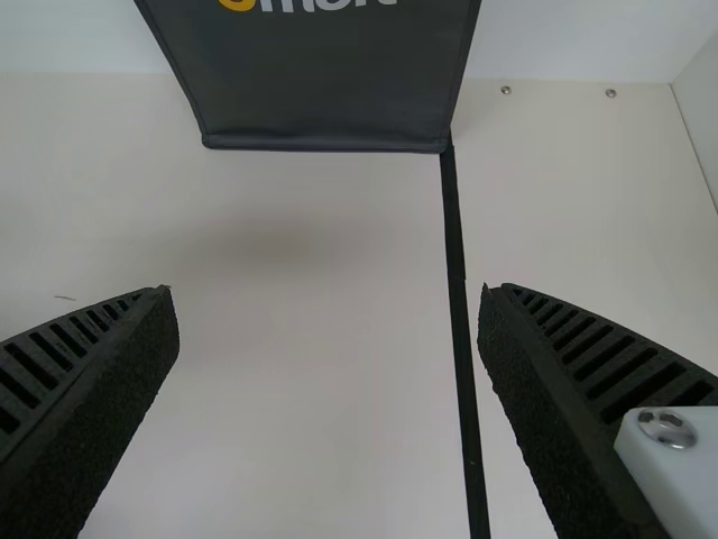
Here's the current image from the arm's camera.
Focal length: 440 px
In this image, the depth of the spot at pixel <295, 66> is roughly 42.8 cm.
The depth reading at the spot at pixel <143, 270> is 47.1 cm.
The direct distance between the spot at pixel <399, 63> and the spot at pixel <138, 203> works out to 32.8 cm.
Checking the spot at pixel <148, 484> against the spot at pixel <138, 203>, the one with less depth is the spot at pixel <148, 484>.
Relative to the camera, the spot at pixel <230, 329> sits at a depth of 44.5 cm.
